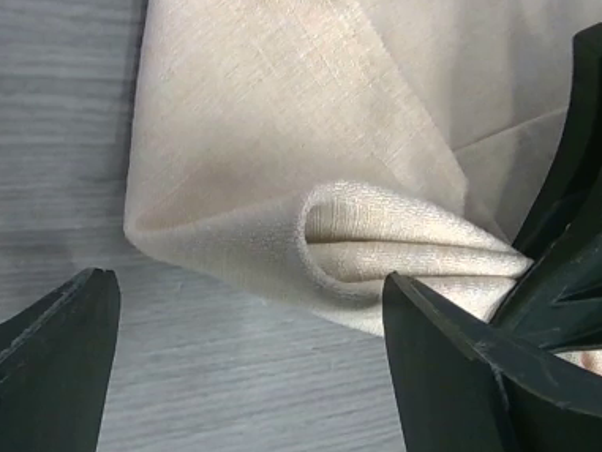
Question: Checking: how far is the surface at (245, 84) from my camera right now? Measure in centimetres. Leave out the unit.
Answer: 20.5

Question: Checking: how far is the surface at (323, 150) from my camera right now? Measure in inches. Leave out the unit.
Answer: 8.7

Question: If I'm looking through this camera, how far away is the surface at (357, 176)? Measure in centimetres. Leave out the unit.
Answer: 22.6

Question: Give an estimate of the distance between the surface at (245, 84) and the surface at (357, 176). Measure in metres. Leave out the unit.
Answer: 0.053

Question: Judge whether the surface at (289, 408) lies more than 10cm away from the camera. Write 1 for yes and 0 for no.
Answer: 1

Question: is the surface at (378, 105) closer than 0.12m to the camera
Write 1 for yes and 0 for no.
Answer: 0

